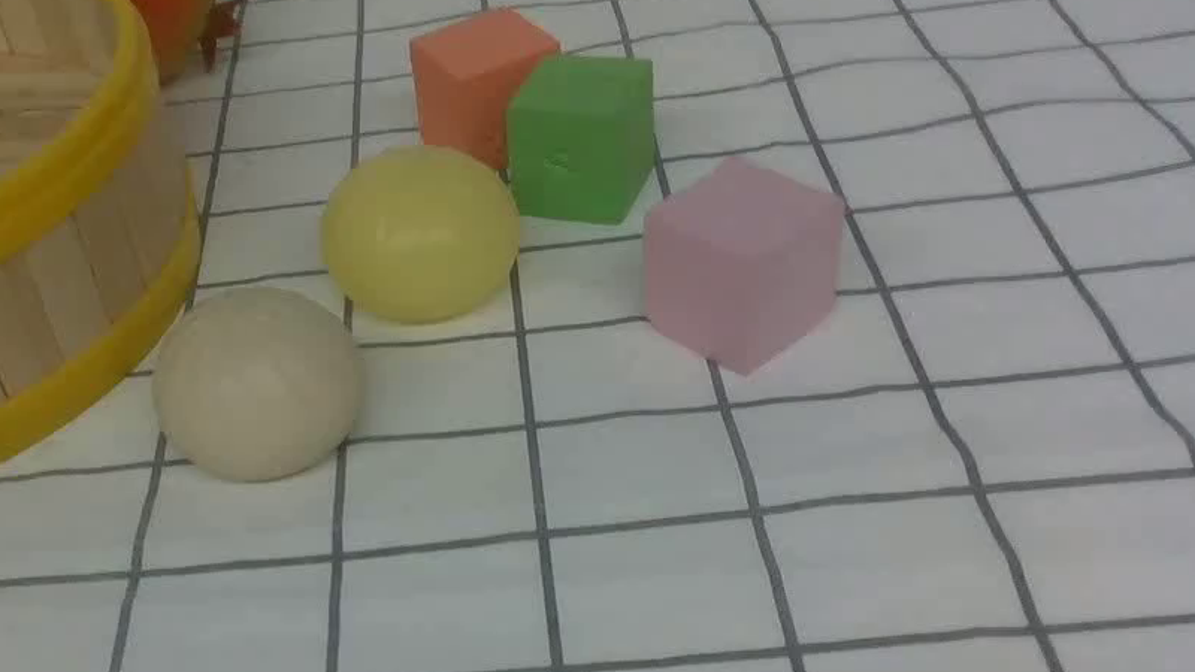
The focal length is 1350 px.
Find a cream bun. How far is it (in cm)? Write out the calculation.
Pixel: (259, 386)
Endpoints: (154, 400), (361, 368)
Size in pixels = √((361 - 154)² + (400 - 368)²) = 209 px
True size ≈ 5.2 cm
Distance from the camera = focal length × true size / size in pixels = 1350 × 5.2 / 209 = 33.6 cm
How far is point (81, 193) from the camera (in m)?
0.343
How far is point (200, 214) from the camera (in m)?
0.439
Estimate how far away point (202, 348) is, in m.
0.328
